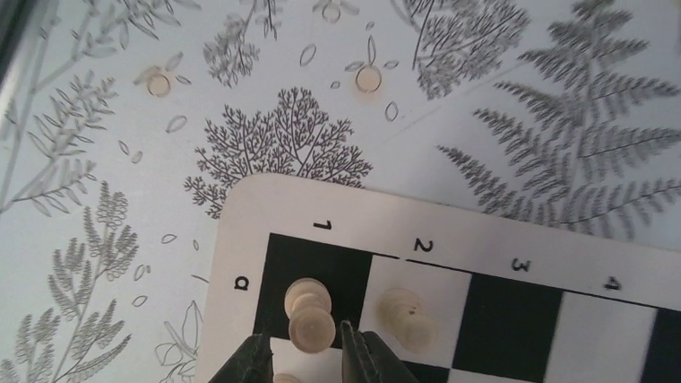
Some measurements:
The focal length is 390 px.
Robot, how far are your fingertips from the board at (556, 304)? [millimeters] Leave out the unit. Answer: 102
